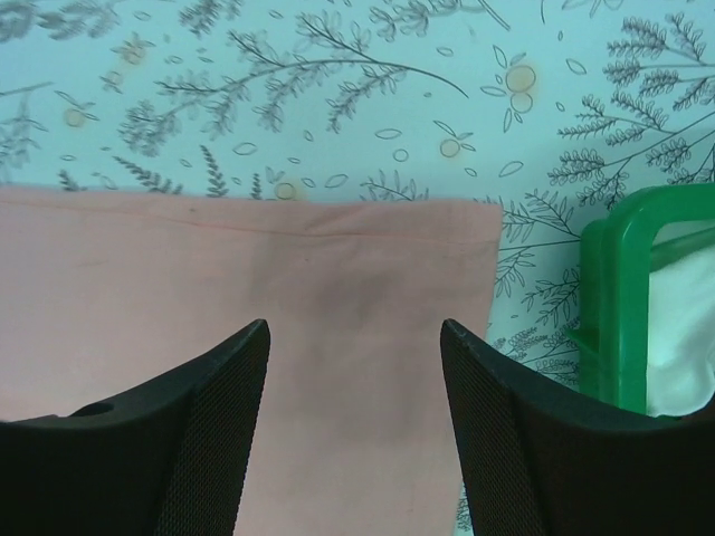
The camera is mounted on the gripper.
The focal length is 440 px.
Find the distance between point column 551, row 271 and the camera. No need to be exact. Reply in plain English. -> It's 0.21 meters away.
Find the distance between point column 668, row 19 and the camera. No need to be exact. Reply in plain English. -> It's 0.19 meters away.
Find the distance between point column 379, row 410 and the camera. No need to be exact. Reply in plain English. -> It's 0.22 meters away.
Find the distance between point column 493, row 305 and the camera. No need to be exact. Reply in plain English. -> It's 0.21 meters away.
Find the distance between point column 99, row 310 and the camera. No need to be exact. Reply in plain English. -> It's 0.22 meters away.
